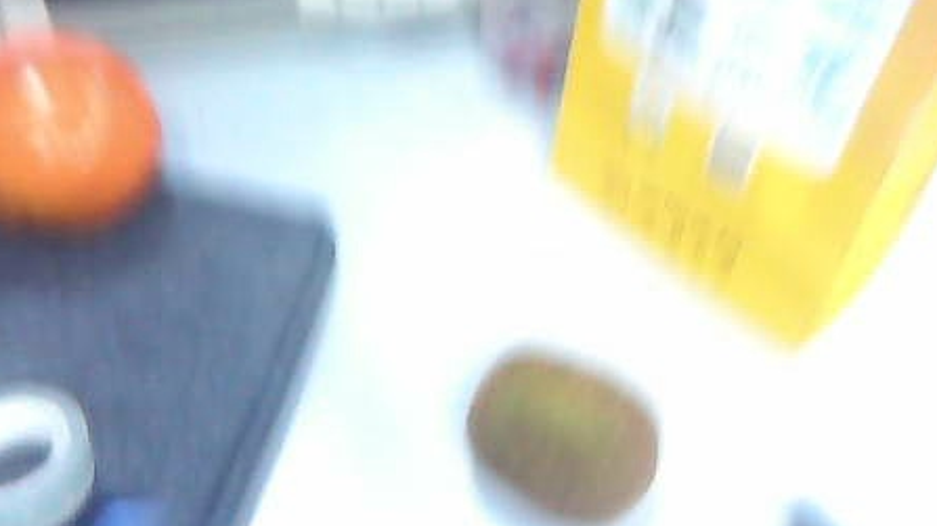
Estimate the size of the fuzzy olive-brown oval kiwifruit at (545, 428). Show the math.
True size ≈ 6.8 cm
Opposite edges: (476, 394), (650, 481)
Apparent size = sqrt((650 - 476)^2 + (481 - 394)^2) = 195 px
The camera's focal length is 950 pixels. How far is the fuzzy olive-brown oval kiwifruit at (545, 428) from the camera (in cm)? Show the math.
Depth = focal length * true size / apparent size = 950 * 6.8 / 195 = 33.1 cm
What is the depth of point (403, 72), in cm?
53.2
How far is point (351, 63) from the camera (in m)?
0.530
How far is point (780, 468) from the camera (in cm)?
38.0
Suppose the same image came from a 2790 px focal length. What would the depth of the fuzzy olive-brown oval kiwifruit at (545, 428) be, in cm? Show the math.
Depth = focal length * true size / apparent size = 2790 * 6.8 / 195 = 97.3 cm
